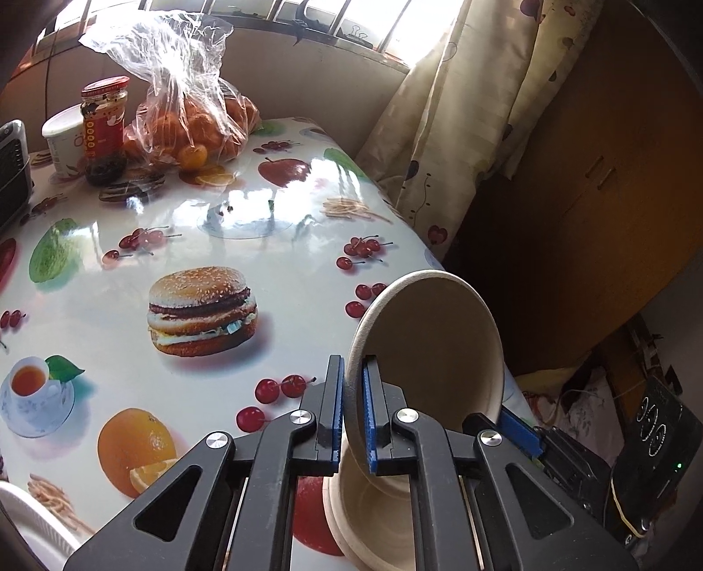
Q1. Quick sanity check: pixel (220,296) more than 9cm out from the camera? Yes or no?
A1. yes

